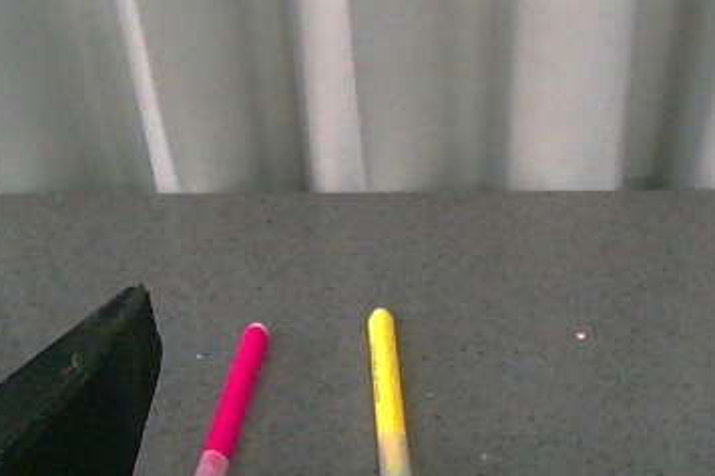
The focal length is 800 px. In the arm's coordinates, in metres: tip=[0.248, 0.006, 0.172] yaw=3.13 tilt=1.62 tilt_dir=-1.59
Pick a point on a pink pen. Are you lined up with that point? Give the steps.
Pink pen: at (219, 446)
Going straight down, the gripper lands: below the picture
Error right in the picture: about -0.115 m
Error up in the picture: about 0.222 m
Picture right, in the arm's axes = (cos(yaw), sin(yaw)) = (cos(3.13), sin(3.13)) = (-1.000, 0.012)
Picture up, in the arm's axes = (-sin(yaw), cos(yaw)) = (-0.012, -1.000)
Move = error right * picture right + error up * picture up = -0.115 * (-1.000, 0.012) + 0.222 * (-0.012, -1.000) = (0.112, -0.223) m
New position = tip + move = (0.248, 0.006) + (0.112, -0.223) = (0.360, -0.217) m
Length of the move = sqrt(0.112^2 + (-0.223)^2) = 0.250 m
Lined up (within 0.02 m)? 0.250 >= 0.02, so no
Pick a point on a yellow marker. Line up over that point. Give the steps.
Yellow marker: at (390, 412)
Going straight down, the gripper lands: below the picture
Error right in the picture: about -0.025 m
Error up in the picture: about 0.245 m
Picture right, in the arm's axes = (cos(yaw), sin(yaw)) = (cos(3.13), sin(3.13)) = (-1.000, 0.012)
Picture up, in the arm's axes = (-sin(yaw), cos(yaw)) = (-0.012, -1.000)
Move = error right * picture right + error up * picture up = -0.025 * (-1.000, 0.012) + 0.245 * (-0.012, -1.000) = (0.022, -0.245) m
New position = tip + move = (0.248, 0.006) + (0.022, -0.245) = (0.270, -0.239) m
Length of the move = sqrt(0.022^2 + (-0.245)^2) = 0.246 m
Lined up before moving (within 0.02 m)? 0.246 >= 0.02, so no
